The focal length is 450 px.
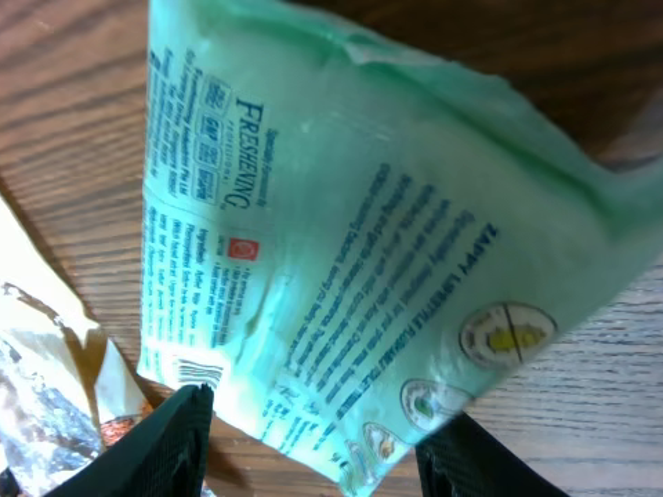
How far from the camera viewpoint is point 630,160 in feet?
0.234

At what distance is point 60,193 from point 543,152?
119 millimetres

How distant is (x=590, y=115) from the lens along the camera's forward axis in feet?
0.228

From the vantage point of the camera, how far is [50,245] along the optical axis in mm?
136

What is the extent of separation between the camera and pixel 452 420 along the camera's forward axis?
0.253 feet

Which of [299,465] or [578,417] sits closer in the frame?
[578,417]

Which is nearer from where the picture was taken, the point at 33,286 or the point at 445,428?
the point at 445,428

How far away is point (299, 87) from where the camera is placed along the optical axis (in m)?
0.074

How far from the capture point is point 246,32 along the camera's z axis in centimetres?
7.1

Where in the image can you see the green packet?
[347, 262]

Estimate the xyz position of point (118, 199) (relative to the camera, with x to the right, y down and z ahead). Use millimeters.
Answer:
(-55, -13, 114)

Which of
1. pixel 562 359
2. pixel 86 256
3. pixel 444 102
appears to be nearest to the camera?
pixel 444 102

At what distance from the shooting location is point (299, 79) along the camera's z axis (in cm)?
7.3

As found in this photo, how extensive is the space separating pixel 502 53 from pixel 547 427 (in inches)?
3.51

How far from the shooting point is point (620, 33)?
63 millimetres

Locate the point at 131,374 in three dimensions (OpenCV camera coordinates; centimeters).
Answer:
(-7.4, 4.7, 16.3)

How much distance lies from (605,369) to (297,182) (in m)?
0.075

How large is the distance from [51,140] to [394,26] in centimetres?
9.0
